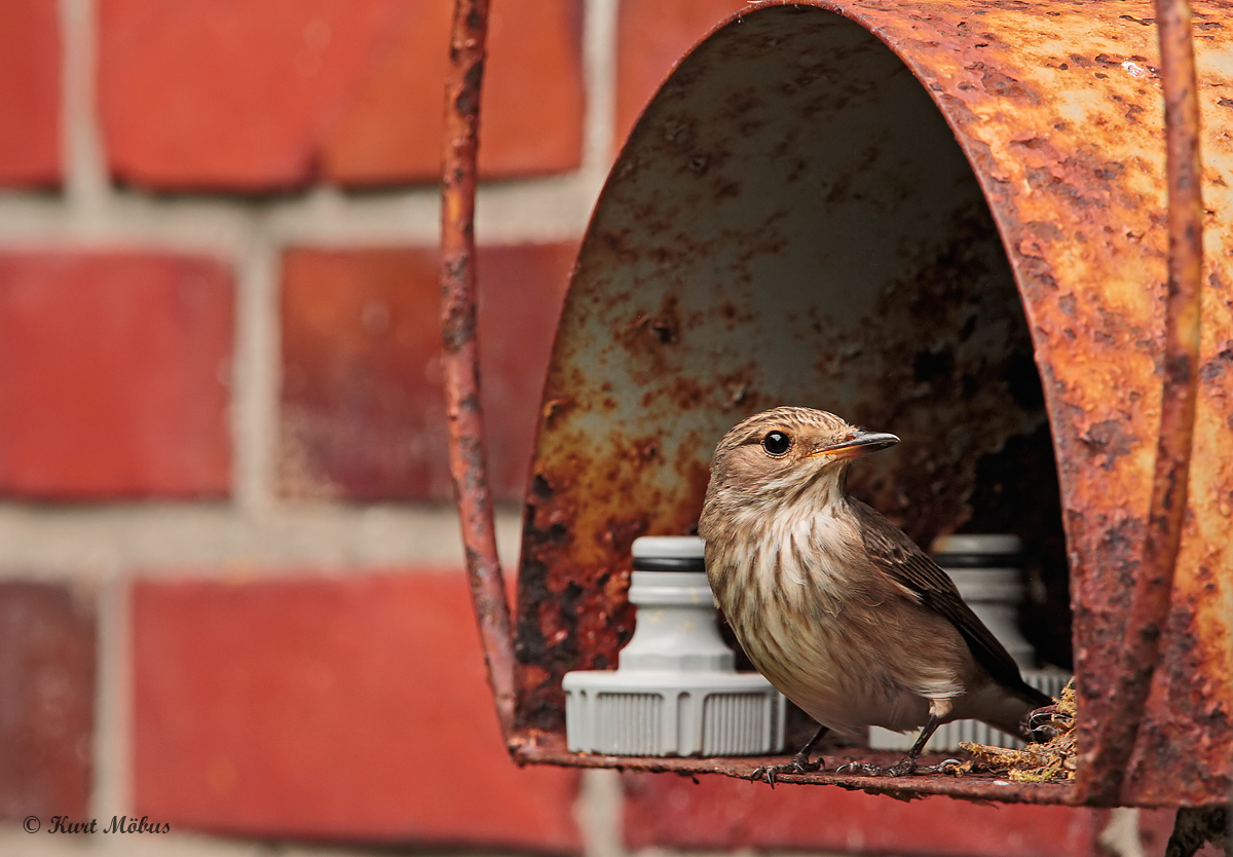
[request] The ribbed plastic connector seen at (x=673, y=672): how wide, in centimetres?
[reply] 3.9 cm
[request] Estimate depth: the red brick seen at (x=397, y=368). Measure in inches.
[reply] 24.7 in
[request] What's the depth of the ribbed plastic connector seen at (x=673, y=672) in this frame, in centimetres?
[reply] 48.9 cm
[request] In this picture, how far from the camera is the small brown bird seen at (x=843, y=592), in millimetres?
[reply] 515 mm
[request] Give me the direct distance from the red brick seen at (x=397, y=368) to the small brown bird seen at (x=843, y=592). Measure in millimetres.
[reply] 158 mm
